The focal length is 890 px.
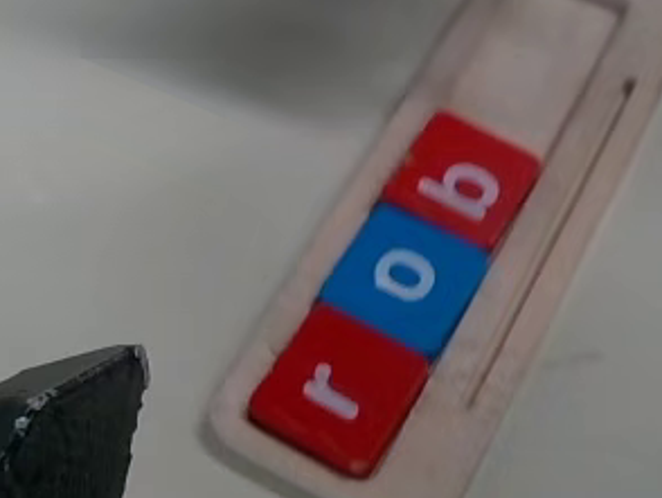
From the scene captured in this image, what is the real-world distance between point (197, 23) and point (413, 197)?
0.274 feet

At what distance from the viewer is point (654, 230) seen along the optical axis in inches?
8.43

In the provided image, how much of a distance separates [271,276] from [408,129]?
0.053m

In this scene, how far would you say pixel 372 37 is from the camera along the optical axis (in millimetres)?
247

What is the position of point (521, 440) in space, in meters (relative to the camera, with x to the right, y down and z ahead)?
(0.042, 0.042, 0.191)

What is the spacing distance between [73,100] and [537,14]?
0.419 feet

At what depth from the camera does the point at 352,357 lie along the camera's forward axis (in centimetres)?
19.7

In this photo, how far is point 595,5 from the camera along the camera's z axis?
9.73 inches

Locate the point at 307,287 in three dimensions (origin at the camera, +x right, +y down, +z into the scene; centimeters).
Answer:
(-0.5, 0.9, 21.0)

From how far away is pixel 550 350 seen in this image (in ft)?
0.658

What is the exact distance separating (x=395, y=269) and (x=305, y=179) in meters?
0.036

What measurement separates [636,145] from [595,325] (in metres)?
0.053

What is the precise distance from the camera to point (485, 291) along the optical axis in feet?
0.678

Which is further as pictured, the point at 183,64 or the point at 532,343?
the point at 183,64

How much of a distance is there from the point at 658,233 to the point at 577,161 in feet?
0.089

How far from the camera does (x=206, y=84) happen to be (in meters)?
0.242

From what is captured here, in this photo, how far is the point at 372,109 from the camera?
23.6 cm

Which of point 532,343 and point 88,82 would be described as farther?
point 88,82

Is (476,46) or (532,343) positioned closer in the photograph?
(532,343)

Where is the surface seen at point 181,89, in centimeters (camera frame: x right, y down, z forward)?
(-3.9, -4.2, 24.1)

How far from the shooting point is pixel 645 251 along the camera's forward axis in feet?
0.694
